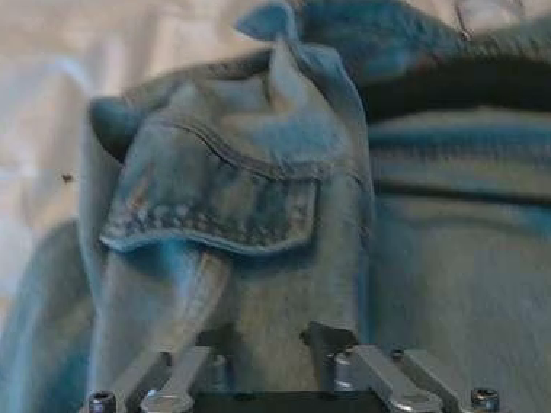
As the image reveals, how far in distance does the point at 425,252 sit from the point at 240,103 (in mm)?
132

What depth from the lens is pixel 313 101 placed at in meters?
0.299

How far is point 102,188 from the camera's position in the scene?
276mm

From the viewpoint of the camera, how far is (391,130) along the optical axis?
374mm

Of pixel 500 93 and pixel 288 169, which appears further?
pixel 500 93

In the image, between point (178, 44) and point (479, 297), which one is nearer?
point (479, 297)

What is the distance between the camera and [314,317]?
25.0 cm

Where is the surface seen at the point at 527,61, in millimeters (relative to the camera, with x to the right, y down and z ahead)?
(174, -101, 407)

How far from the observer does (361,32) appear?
380 millimetres

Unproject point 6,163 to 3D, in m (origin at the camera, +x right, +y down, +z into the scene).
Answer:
(-0.166, -0.026, 0.344)

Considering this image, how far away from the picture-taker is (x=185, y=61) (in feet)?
1.400

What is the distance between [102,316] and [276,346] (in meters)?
0.073

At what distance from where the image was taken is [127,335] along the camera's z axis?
222 mm

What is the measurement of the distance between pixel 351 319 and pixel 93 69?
27.2cm

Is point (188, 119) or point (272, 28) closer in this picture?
point (188, 119)

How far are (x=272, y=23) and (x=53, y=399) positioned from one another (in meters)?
0.244

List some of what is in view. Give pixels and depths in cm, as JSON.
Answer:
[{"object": "flapped chest pocket", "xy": [212, 204], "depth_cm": 26.8}]

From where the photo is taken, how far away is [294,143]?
11.61 inches
